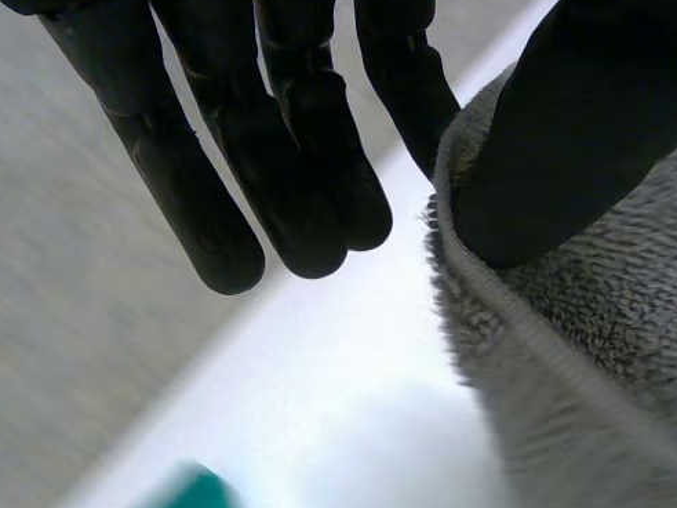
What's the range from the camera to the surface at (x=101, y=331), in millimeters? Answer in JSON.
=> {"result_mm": 587}
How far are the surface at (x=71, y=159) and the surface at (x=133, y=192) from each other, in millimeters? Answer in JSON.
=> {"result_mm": 65}
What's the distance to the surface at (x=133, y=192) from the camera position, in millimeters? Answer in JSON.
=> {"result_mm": 598}
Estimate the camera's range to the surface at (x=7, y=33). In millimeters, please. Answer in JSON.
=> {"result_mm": 546}
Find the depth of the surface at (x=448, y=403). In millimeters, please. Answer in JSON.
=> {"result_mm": 304}
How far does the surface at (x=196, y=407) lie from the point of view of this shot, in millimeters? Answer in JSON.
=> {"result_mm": 564}
